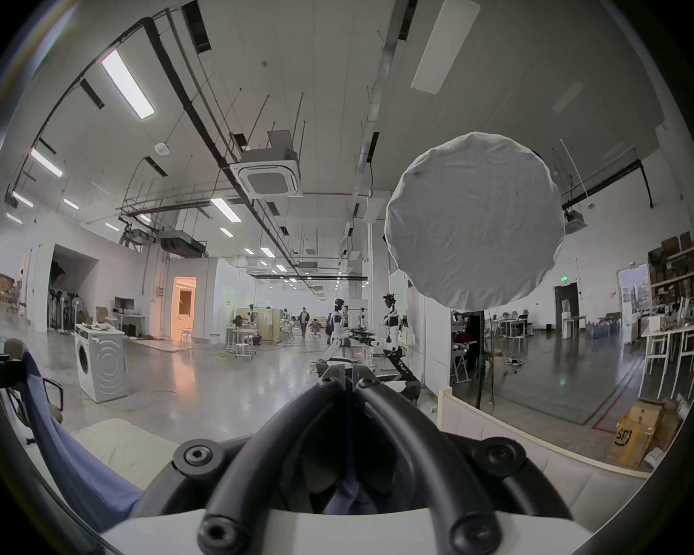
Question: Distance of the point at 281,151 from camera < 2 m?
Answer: No

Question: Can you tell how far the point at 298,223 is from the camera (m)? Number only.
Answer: 8.12

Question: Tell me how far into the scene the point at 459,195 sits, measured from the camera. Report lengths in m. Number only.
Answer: 0.73

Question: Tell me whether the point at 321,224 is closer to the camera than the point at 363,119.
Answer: No

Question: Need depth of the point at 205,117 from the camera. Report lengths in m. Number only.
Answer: 3.10

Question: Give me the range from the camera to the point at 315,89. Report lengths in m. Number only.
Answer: 3.05

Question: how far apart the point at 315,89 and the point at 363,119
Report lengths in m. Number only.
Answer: 1.25

